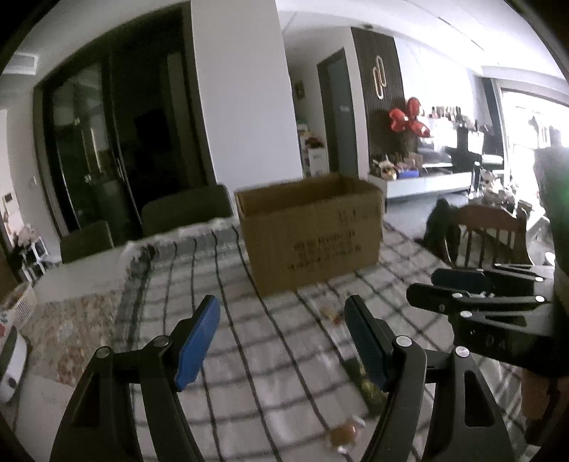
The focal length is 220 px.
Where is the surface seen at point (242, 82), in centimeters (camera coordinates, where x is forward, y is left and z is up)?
(112.4, 25.9, 103.2)

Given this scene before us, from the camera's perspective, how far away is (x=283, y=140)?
1.376m

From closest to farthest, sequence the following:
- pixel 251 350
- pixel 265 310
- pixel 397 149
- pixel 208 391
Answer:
pixel 208 391 < pixel 251 350 < pixel 265 310 < pixel 397 149

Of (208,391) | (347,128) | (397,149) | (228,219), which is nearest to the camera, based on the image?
(208,391)

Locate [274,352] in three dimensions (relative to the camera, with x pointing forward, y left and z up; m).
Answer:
(0.268, 0.011, -0.149)

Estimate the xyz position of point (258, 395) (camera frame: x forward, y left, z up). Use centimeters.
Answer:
(21.3, 2.8, -18.3)

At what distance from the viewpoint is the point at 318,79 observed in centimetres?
283.0

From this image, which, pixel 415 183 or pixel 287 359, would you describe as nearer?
pixel 287 359

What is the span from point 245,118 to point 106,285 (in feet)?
4.063

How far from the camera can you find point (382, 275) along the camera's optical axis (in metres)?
0.370

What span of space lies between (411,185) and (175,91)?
2538 millimetres

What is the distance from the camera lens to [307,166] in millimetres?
3627

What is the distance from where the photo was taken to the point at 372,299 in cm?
32.5

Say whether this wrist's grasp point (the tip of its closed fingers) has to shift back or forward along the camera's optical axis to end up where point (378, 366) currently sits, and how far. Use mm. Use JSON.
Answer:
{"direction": "back", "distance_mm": 61}

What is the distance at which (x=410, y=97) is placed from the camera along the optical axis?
2.044 metres

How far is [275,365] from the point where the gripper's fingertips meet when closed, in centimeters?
17.3

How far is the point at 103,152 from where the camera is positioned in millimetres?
1146

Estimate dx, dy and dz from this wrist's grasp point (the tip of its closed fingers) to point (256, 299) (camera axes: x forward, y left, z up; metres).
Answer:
(0.236, 0.043, -0.065)

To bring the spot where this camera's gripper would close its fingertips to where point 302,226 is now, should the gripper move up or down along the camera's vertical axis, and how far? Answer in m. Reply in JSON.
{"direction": "up", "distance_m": 0.056}

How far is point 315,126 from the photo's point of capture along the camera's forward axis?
139.52 inches

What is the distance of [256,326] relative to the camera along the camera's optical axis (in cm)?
31.4

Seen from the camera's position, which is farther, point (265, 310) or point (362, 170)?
point (362, 170)

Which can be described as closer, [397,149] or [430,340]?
[430,340]

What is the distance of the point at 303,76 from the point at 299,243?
4295 millimetres

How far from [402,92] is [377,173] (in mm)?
1242

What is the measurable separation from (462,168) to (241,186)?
342.0cm

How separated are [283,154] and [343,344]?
1.374m
